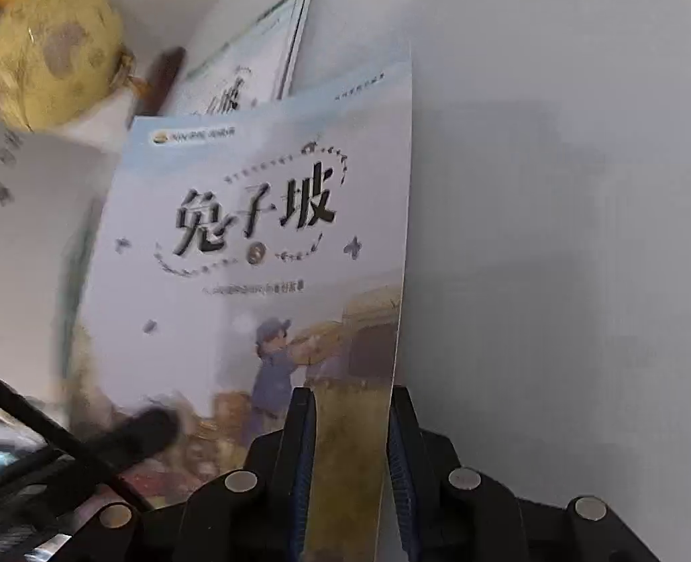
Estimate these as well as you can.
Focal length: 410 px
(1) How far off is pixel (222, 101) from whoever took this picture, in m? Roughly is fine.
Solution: ~0.26m
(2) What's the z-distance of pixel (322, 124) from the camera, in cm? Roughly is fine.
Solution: ~17cm
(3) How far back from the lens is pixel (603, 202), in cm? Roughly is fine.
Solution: ~9cm
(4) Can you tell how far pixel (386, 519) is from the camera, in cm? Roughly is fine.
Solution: ~12cm
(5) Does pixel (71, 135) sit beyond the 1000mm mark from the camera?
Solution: no
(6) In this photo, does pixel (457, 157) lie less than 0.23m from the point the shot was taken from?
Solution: yes
